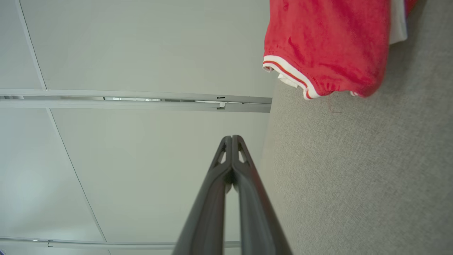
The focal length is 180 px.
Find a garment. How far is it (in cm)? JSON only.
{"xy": [329, 46], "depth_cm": 12.4}
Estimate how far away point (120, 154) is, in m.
0.503
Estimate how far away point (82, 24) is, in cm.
36.7
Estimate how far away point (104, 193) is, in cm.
55.6
